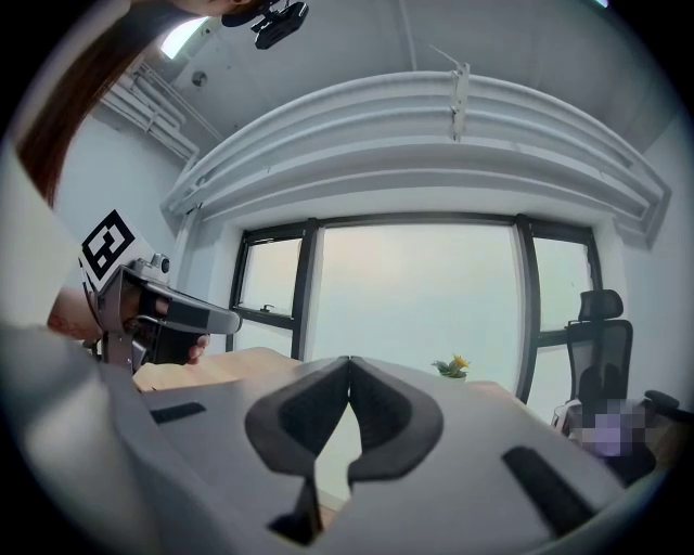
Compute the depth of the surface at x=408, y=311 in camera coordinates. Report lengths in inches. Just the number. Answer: 43.0
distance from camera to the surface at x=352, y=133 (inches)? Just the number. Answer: 29.5
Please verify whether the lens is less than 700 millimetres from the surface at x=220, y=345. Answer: no
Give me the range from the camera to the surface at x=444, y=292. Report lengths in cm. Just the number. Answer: 104.1
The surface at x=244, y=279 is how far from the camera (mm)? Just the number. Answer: 1628
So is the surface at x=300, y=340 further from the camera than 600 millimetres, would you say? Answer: yes
